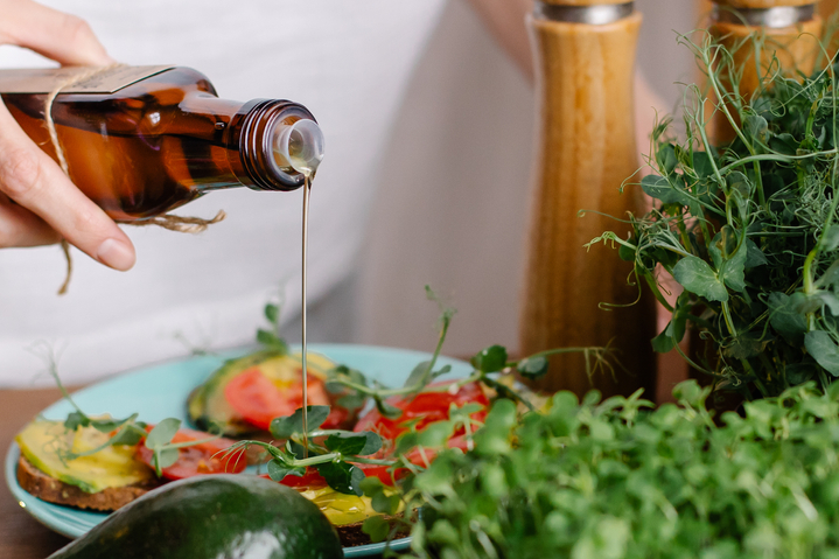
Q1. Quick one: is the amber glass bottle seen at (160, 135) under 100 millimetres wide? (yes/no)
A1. yes

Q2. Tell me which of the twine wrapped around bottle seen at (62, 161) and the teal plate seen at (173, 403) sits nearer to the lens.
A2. twine wrapped around bottle

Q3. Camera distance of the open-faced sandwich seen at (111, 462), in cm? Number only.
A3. 61.2

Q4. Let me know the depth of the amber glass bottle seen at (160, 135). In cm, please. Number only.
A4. 58.9

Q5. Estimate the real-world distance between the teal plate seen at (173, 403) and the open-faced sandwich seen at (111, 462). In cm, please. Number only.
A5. 10.4

